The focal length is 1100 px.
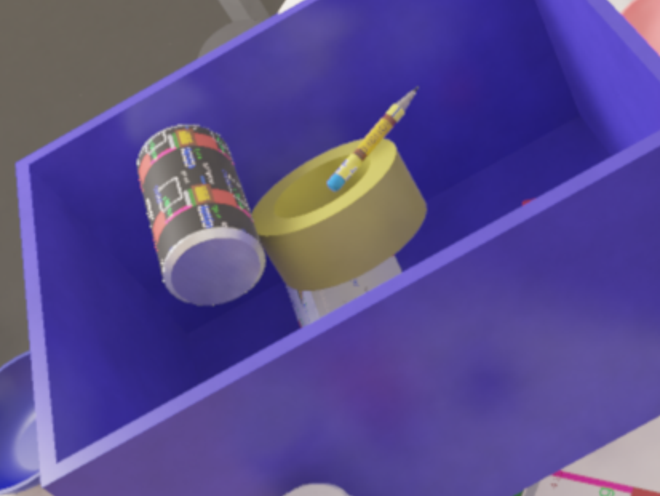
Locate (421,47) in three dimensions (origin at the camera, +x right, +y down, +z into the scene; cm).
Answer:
(6.9, -15.1, 82.4)

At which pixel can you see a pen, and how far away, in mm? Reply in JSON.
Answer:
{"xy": [369, 143], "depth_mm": 762}

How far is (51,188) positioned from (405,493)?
34.8cm

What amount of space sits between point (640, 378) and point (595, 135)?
27.6 centimetres

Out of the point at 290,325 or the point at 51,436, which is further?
the point at 290,325

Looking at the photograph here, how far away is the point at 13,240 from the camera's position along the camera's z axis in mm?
2850

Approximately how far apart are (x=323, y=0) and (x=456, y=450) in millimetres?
329

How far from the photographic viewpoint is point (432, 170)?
0.902 m

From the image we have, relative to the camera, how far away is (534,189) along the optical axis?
0.874 m

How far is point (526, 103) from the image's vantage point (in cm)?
88.2

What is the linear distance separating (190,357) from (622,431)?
14.92 inches

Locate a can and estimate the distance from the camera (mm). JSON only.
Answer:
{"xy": [198, 216], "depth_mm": 706}

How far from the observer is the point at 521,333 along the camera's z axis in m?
0.613

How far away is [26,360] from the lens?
0.970m

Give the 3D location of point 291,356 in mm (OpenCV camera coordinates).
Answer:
(-20, 56, 577)

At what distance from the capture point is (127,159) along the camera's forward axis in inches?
32.40

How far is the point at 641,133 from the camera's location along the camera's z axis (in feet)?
2.288
